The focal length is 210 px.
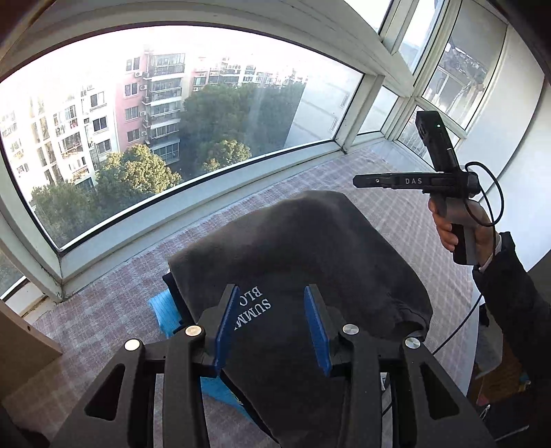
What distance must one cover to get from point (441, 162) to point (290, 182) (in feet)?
1.293

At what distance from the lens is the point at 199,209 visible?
0.409 metres

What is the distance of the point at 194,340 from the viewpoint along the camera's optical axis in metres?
0.065

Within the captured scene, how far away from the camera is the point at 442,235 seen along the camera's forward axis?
200mm

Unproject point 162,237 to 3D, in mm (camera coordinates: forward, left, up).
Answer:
(347, 197, -12)

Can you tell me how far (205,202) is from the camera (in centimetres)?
42.3

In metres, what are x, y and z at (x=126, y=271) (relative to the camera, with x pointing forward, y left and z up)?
(0.288, 0.241, -0.068)

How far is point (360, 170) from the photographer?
710 millimetres

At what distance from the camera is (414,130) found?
3.416ft

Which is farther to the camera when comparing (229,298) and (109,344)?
(109,344)

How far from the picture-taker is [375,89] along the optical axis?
51.7 cm

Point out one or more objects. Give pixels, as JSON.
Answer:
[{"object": "dark grey sweatshirt", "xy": [310, 248]}]

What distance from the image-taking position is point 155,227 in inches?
13.75

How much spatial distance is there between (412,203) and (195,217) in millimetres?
763

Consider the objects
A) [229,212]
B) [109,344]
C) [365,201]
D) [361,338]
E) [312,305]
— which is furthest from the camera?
[365,201]

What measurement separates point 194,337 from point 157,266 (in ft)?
0.975

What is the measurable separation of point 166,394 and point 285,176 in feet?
1.810

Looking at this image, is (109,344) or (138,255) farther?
(138,255)
